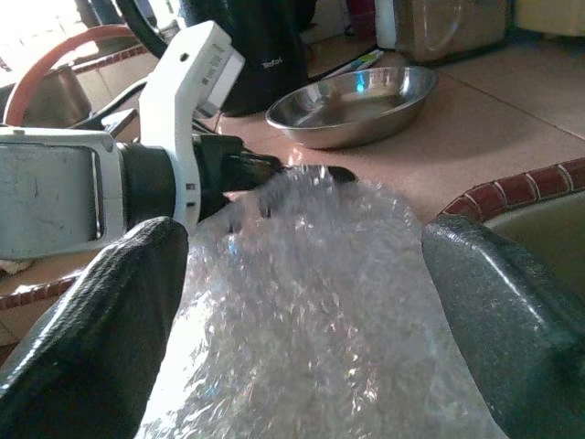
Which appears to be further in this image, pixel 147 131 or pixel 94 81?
pixel 94 81

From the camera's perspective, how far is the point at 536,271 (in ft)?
0.216

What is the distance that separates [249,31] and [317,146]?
20.4 cm

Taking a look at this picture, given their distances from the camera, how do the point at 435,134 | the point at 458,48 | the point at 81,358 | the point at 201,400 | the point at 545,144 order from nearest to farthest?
the point at 81,358, the point at 201,400, the point at 545,144, the point at 435,134, the point at 458,48

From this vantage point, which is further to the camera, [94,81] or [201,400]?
[94,81]

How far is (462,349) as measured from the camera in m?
0.080

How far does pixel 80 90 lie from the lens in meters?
0.685

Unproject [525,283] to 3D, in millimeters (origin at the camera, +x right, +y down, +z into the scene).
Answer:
(41, 12, 63)

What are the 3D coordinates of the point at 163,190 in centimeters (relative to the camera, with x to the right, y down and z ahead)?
(-6.3, -1.2, 18.3)

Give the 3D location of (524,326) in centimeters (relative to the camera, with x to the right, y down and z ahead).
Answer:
(3.9, 1.9, 6.1)

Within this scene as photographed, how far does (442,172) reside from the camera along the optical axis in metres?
0.253

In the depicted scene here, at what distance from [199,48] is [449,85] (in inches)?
11.49

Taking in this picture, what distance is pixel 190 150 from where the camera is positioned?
7.51 inches

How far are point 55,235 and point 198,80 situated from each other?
0.342 ft

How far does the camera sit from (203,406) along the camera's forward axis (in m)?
0.104

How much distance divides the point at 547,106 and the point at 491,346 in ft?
0.965

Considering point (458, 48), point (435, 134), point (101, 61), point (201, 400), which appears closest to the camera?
point (201, 400)

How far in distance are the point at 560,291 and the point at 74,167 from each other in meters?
0.166

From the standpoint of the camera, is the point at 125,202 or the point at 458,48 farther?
the point at 458,48

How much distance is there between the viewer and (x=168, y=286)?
8.2 cm

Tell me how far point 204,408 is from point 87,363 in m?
0.059

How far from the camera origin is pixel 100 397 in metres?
0.057

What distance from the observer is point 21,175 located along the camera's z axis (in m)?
0.136
